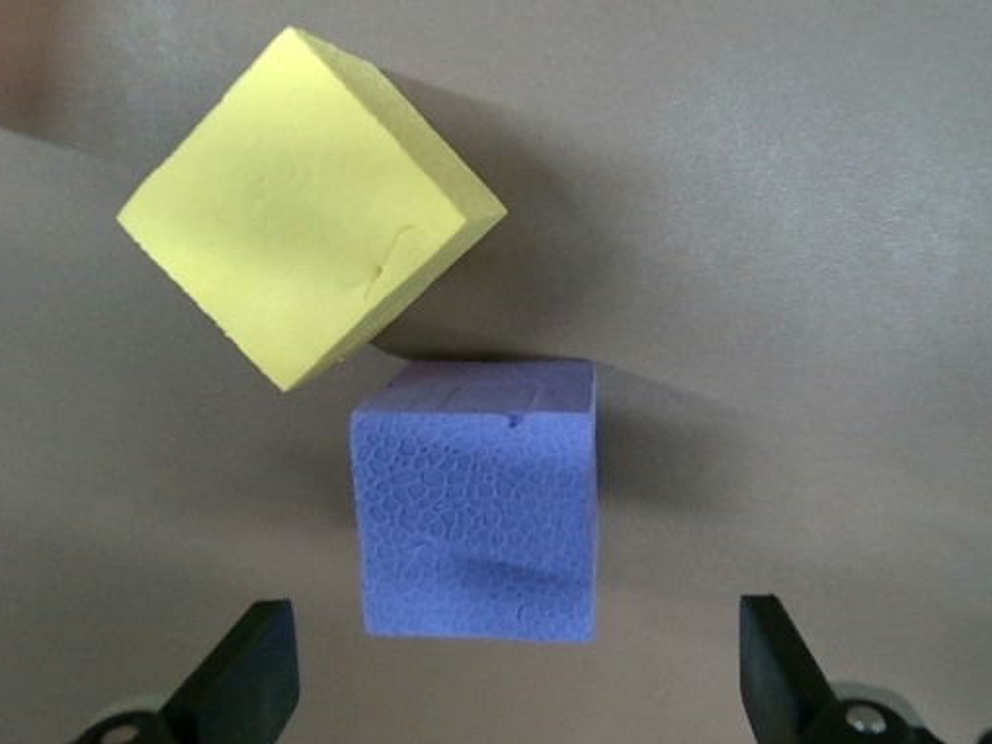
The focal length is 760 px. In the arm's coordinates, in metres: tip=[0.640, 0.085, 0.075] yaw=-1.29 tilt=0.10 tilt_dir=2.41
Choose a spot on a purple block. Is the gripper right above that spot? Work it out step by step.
Purple block: at (473, 496)
Spot straight below the gripper: (530, 563)
Offset right in the image: about -0.014 m
Offset up in the image: about 0.017 m
Image right, in the arm's axes = (cos(yaw), sin(yaw)) = (cos(-1.29), sin(-1.29)) = (0.277, -0.961)
Image up, in the arm's axes = (-sin(yaw), cos(yaw)) = (0.961, 0.277)
Move = offset right * image right + offset up * image up = -0.014 * (0.277, -0.961) + 0.017 * (0.961, 0.277) = (0.012, 0.018) m
New position = tip + move = (0.640, 0.085) + (0.012, 0.018) = (0.652, 0.103) m
Distance to move = sqrt(0.012^2 + 0.018^2) = 0.022 m
Lined up (within 0.02 m)? 0.022 >= 0.02, so no
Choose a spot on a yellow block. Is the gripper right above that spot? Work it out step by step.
Yellow block: at (313, 207)
Spot straight below the gripper: (530, 563)
Offset right in the image: about -0.049 m
Offset up in the image: about 0.087 m
Image right, in the arm's axes = (cos(yaw), sin(yaw)) = (cos(-1.29), sin(-1.29)) = (0.277, -0.961)
Image up, in the arm's axes = (-sin(yaw), cos(yaw)) = (0.961, 0.277)
Move = offset right * image right + offset up * image up = -0.049 * (0.277, -0.961) + 0.087 * (0.961, 0.277) = (0.070, 0.071) m
New position = tip + move = (0.640, 0.085) + (0.070, 0.071) = (0.710, 0.156) m
Distance to move = sqrt(0.070^2 + 0.071^2) = 0.100 m
Lined up (within 0.02 m)? 0.100 >= 0.02, so no
